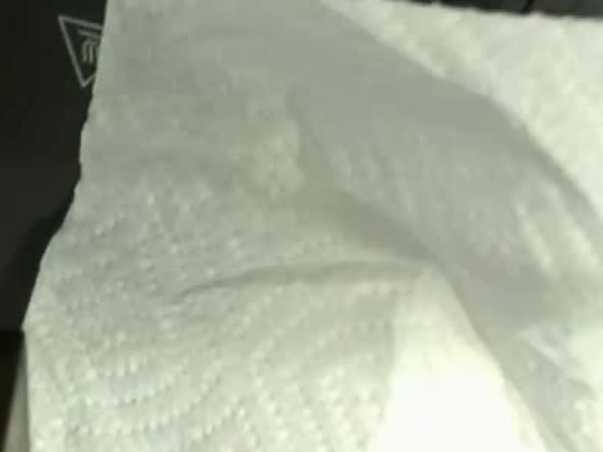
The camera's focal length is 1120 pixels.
Please report the distance between the lens and the surface at (374, 379).
Answer: 202 mm
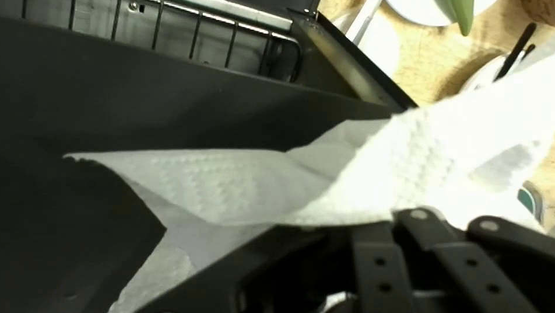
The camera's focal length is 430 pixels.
Please report the distance between the lens and the surface at (45, 251).
Answer: 198 mm
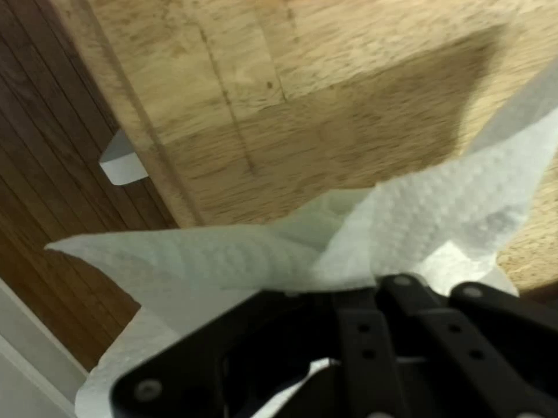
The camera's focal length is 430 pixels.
Please report the distance between the lens and the surface at (77, 210).
Answer: 1296 mm
